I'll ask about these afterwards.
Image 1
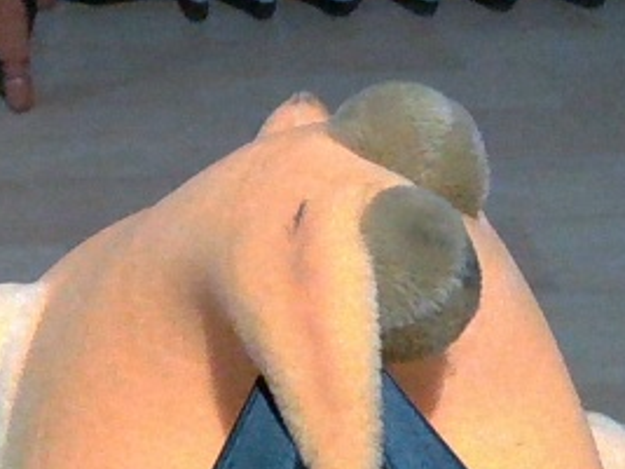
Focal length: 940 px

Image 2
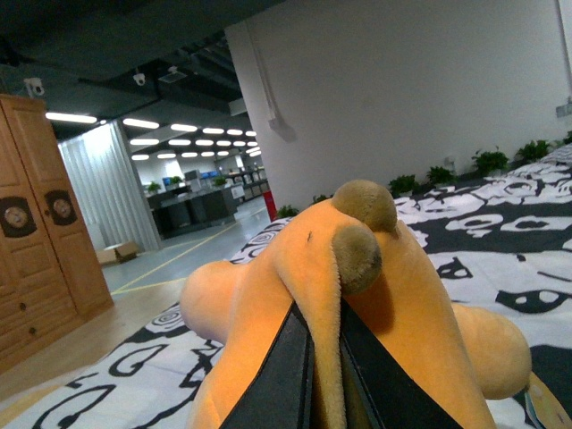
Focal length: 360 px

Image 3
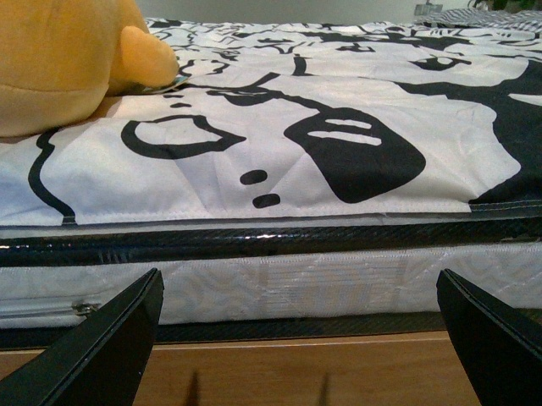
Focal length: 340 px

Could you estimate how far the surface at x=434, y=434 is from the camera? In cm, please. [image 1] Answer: 8.5 cm
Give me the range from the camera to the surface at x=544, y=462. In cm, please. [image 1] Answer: 11.5 cm
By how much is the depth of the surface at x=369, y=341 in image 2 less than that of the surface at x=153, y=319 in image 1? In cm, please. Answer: 4.8 cm
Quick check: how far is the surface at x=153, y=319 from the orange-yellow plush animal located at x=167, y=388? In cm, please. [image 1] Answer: 1.0 cm
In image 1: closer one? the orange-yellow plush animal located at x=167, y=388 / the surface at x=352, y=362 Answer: The surface at x=352, y=362
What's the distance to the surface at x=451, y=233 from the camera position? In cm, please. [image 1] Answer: 9.6 cm
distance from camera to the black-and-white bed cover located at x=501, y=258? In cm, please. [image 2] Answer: 58.5 cm
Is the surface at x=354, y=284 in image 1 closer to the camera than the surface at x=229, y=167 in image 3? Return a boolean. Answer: True
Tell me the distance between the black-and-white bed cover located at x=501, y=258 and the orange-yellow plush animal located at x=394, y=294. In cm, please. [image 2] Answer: 57.6 cm
